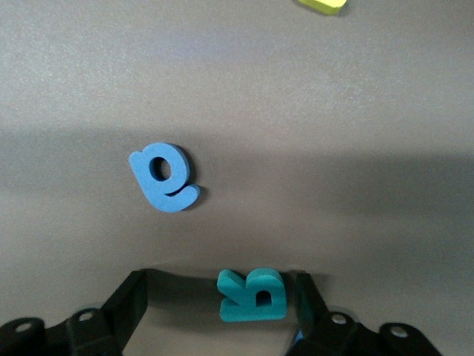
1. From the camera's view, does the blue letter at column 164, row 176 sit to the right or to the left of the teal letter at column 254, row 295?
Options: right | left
left
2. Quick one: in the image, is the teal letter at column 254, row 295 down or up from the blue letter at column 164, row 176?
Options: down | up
down
